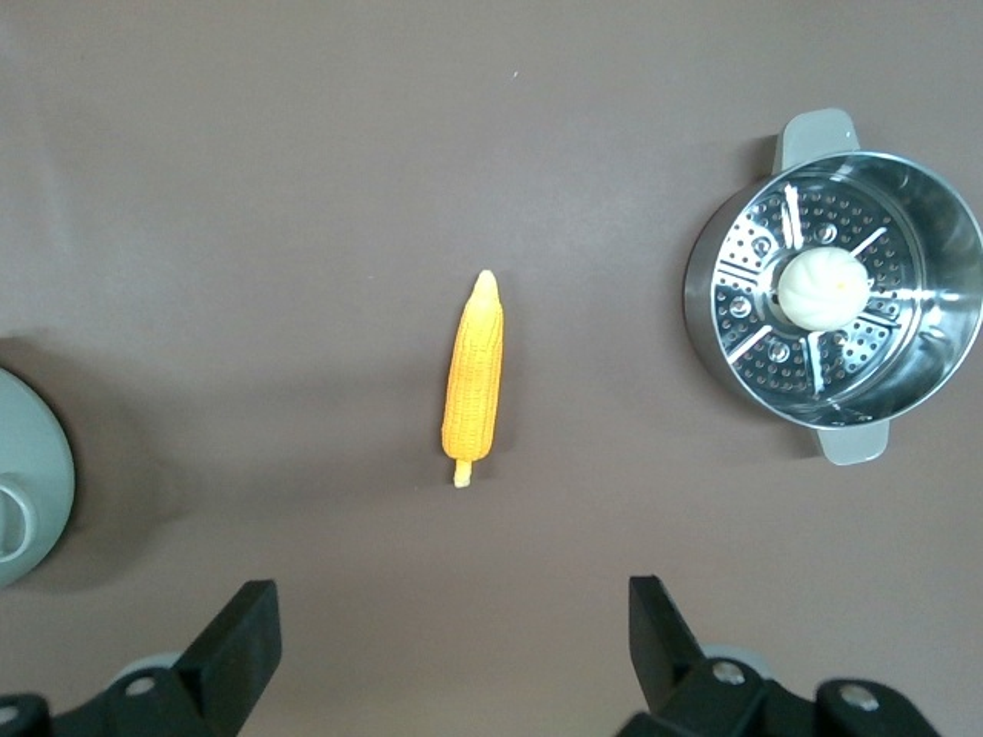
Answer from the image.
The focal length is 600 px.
Question: What is the forward (approach-axis) distance from the jaw tips to the corn? A rough figure will do. Reply in plain English.
Answer: Only counting the approach direction, the corn is forward of the fingertip plane by 39 centimetres.

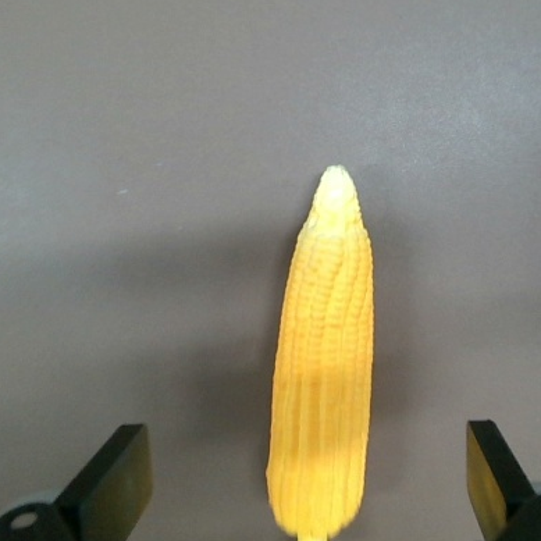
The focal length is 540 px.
Question: What is the forward (approach-axis) distance from the jaw tips to the corn? A rough figure will do. Reply in plain English.
Answer: Only counting the approach direction, the corn is forward of the fingertip plane by 8 centimetres.

